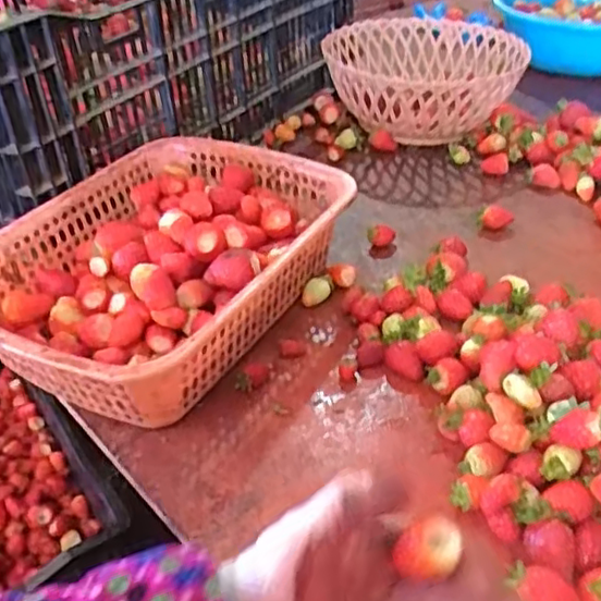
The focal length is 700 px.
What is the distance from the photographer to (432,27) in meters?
1.016

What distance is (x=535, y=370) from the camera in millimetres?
483

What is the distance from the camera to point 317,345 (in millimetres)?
603

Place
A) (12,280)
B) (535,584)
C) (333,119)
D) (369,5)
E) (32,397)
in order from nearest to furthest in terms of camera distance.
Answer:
1. (535,584)
2. (12,280)
3. (333,119)
4. (32,397)
5. (369,5)

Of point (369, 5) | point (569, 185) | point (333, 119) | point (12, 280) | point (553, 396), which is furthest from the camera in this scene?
point (369, 5)

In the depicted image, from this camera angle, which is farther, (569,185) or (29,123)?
(569,185)

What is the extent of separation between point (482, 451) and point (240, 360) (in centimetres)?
22.0

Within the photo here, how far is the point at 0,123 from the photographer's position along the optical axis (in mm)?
633

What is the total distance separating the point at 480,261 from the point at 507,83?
27.1 centimetres

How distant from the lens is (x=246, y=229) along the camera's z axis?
25.64 inches

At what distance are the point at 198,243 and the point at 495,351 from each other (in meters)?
0.260

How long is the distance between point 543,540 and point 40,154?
0.520 metres

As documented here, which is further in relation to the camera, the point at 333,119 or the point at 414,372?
the point at 333,119

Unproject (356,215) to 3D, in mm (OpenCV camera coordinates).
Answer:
(61, -92, 753)

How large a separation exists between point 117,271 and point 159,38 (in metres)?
0.266

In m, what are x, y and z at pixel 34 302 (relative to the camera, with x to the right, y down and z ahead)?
(-0.230, 0.002, 0.610)

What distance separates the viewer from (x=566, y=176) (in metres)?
0.788

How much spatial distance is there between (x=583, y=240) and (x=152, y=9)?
0.494 m

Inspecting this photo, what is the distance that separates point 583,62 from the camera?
106.9 centimetres

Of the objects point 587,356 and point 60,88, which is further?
point 60,88

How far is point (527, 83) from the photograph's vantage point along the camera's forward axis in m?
1.074

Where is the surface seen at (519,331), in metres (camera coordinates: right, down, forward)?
(0.175, 0.025, 0.549)

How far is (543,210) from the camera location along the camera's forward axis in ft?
2.494
